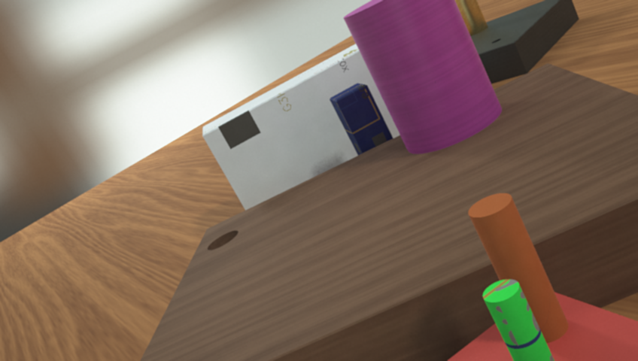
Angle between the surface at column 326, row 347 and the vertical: 0 deg
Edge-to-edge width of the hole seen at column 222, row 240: 17 mm
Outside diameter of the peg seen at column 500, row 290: 7 mm
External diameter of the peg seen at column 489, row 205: 10 mm
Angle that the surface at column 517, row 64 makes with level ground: 90 deg
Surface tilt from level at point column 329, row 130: 90 deg
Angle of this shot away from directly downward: 75 deg
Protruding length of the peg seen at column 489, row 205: 35 mm
